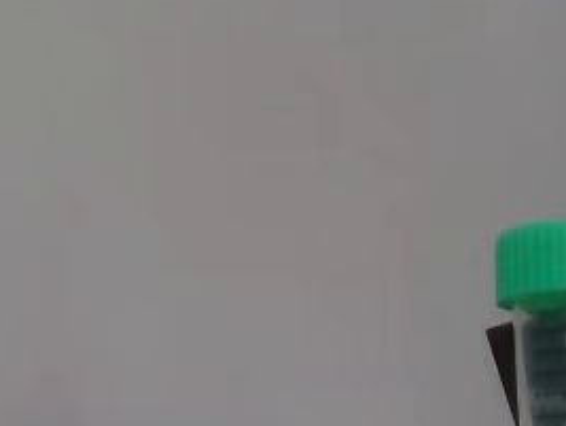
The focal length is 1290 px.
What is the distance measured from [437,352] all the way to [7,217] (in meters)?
0.259

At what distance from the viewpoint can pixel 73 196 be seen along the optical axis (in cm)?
42.7

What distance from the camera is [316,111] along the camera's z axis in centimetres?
52.3

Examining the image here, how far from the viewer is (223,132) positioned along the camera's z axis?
48.2 centimetres

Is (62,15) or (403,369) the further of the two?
(403,369)

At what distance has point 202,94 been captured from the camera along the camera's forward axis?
1.547ft

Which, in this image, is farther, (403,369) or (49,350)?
(403,369)

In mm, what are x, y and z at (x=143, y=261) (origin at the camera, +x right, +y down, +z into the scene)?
(-49, 17, 453)

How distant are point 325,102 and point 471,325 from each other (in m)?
0.156

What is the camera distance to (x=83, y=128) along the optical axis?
0.429 m

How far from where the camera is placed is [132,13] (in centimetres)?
44.3

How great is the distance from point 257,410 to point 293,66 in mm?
136

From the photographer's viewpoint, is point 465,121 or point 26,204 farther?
point 465,121

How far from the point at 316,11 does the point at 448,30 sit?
0.096 meters

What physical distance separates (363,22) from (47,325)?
0.666 ft

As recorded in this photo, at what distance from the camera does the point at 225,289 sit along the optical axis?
48.7 cm

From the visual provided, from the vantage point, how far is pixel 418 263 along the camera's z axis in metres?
0.585

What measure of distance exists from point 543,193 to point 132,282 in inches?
11.36

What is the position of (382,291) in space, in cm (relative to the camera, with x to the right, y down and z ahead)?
(4.4, 3.4, 56.5)

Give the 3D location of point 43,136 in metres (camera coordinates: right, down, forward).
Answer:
(-0.077, -0.025, 0.416)

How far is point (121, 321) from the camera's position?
0.447 m
